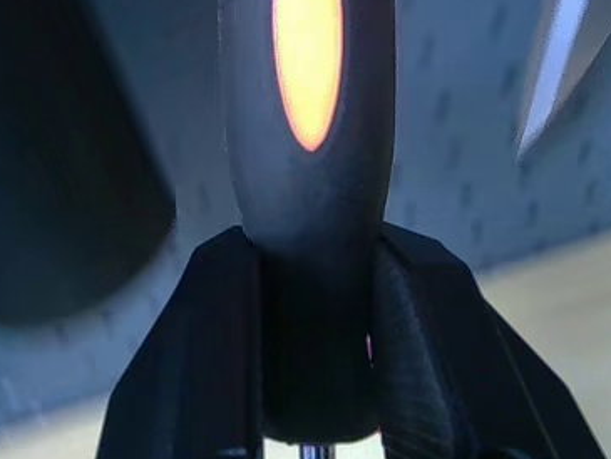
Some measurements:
- i need the depth for point (444, 131)
Measure in cm.
- around 24.0 centimetres
- Does point (467, 149) sit beyond the 55 centimetres mark from the camera? (yes/no)
- no
- What distance separates point (581, 262) from the camera? Measure in cm.
- around 29.0 centimetres
- Find the depth of point (265, 315). Measure in cm.
- around 8.9 centimetres
